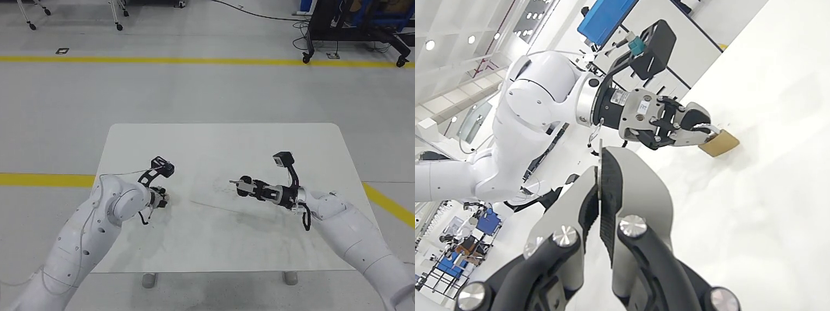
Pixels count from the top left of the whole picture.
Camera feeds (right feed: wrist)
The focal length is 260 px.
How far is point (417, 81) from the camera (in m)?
5.137
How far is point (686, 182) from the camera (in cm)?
40.7
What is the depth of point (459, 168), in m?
0.541
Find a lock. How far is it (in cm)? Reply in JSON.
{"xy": [722, 142], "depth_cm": 35.8}
